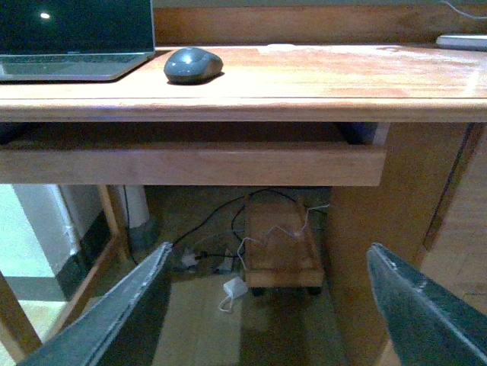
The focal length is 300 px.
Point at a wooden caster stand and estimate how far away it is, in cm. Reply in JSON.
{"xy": [283, 261], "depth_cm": 97.6}
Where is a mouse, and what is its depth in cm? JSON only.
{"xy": [192, 65], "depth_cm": 36.7}
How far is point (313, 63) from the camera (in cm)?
51.1
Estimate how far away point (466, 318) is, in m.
0.07
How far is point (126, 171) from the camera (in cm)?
36.7
